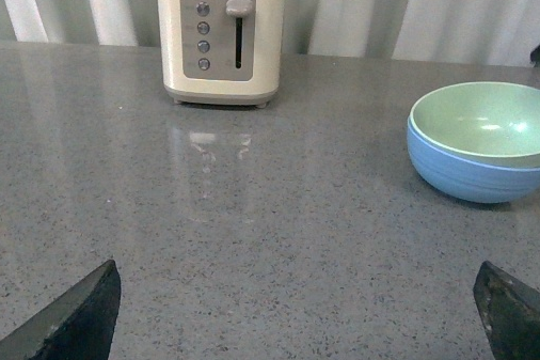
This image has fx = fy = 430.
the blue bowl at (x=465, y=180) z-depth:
34.9 cm
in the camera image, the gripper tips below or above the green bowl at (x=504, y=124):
Below
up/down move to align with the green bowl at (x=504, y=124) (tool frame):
Down 8.8 cm
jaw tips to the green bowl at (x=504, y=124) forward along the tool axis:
32.1 cm
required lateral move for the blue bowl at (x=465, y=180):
Right
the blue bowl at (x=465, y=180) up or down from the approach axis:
Down
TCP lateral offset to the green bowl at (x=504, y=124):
Right 24.3 cm
